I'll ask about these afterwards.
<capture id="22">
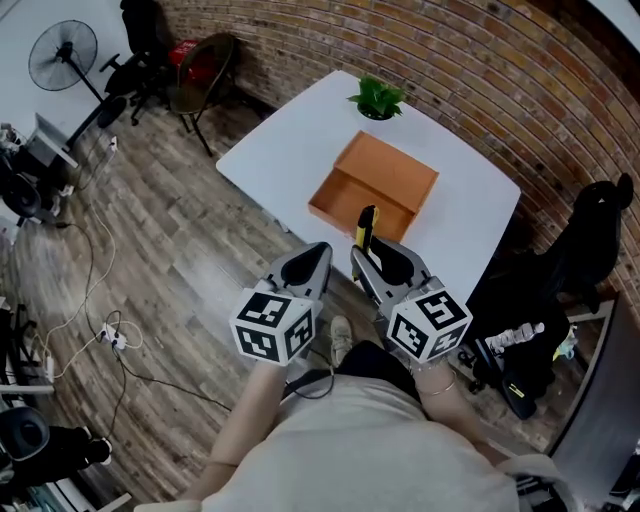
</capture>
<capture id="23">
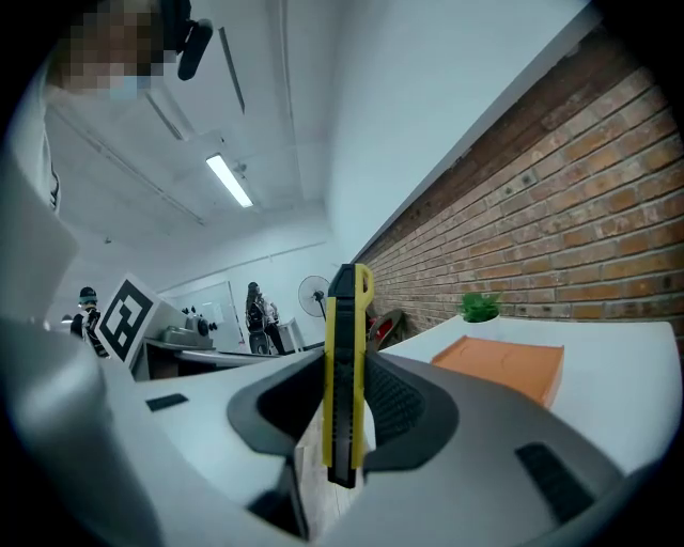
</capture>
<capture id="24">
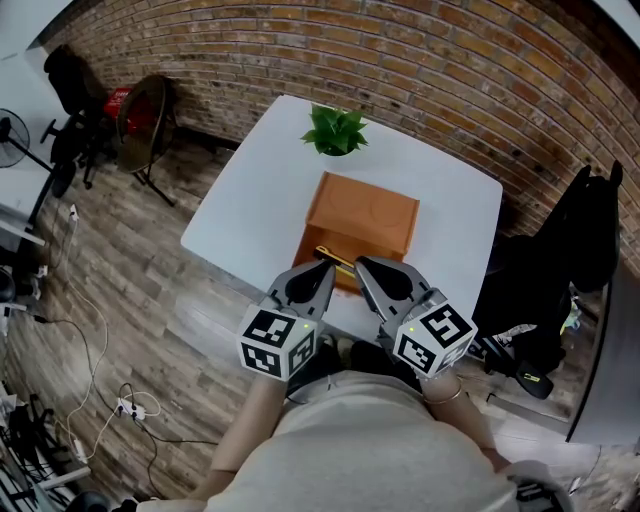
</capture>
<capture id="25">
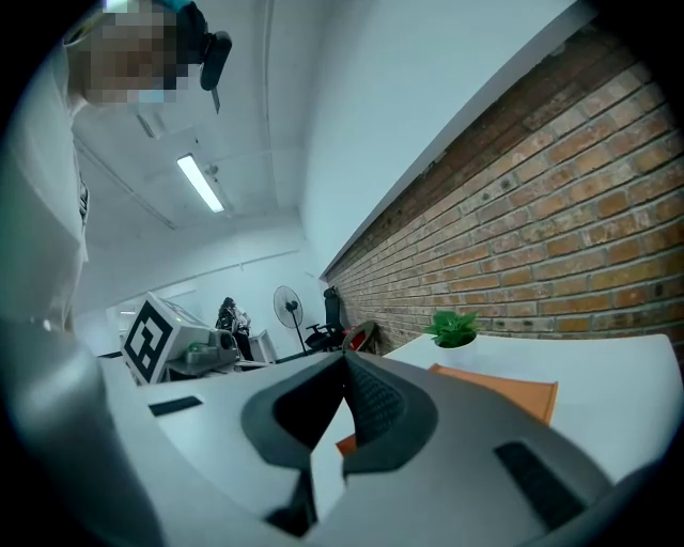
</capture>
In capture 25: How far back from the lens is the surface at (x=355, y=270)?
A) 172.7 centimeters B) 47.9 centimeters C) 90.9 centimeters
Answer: A
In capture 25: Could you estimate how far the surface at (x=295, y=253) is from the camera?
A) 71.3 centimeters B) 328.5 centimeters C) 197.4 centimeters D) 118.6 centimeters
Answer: B
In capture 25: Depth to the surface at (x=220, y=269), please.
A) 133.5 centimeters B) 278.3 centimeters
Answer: B
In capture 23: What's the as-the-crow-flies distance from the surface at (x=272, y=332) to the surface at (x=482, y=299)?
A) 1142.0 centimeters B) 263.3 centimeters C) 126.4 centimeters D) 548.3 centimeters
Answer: B
